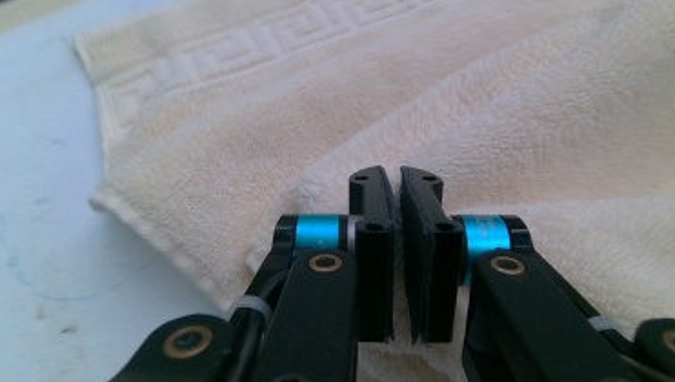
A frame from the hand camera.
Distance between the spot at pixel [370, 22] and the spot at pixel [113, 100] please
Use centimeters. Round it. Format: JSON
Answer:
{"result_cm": 15}
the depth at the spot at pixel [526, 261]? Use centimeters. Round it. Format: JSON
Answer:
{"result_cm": 7}
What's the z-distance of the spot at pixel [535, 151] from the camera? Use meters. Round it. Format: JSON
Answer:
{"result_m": 0.14}
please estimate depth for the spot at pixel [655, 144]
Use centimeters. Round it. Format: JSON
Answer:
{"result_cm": 16}
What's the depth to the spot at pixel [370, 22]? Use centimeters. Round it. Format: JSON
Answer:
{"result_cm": 23}
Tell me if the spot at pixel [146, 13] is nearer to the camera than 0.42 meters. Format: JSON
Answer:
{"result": true}
